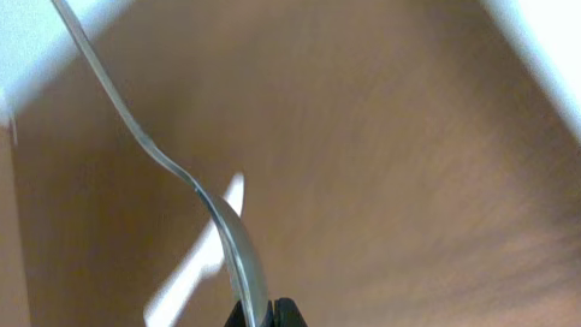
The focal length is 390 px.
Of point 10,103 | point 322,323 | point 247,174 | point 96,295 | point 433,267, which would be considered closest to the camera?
point 433,267

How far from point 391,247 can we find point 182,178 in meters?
0.204

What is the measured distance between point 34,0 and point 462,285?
1.693ft

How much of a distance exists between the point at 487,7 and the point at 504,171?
103mm

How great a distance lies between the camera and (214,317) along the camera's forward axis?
1.079ft

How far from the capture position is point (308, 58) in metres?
0.316

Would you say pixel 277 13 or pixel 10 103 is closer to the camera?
pixel 277 13

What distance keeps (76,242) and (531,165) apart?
1.499 feet

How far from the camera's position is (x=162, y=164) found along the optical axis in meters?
0.385

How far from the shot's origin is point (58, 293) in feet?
1.481

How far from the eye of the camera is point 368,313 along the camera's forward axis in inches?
10.44

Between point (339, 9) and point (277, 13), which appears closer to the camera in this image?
point (339, 9)

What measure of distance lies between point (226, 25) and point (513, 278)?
30.2 centimetres

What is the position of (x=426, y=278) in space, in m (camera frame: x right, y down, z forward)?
(0.087, 0.074, 0.251)

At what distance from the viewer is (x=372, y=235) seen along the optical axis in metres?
0.272

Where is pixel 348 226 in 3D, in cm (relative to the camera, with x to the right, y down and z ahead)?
(4.1, 4.5, 28.1)

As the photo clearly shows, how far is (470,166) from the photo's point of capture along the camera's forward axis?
0.247 meters

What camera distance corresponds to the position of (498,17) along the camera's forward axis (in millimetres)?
251

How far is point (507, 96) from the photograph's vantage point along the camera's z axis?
0.242 m

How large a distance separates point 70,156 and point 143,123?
14.0 cm

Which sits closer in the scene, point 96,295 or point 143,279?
point 143,279

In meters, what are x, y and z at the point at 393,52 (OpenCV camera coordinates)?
(0.072, -0.078, 0.281)

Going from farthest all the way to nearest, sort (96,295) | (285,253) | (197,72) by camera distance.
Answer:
(96,295), (197,72), (285,253)
